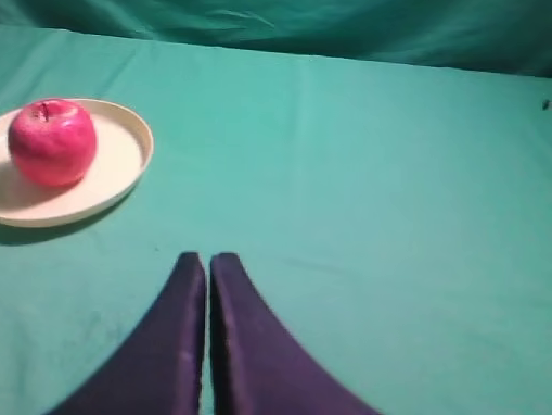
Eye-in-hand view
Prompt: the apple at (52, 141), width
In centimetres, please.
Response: About 7.7 cm.

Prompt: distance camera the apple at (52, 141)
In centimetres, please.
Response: About 45.8 cm.

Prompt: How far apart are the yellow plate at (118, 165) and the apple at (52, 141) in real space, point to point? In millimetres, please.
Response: About 83 mm.

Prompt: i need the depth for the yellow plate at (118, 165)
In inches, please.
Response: About 20.6 in.

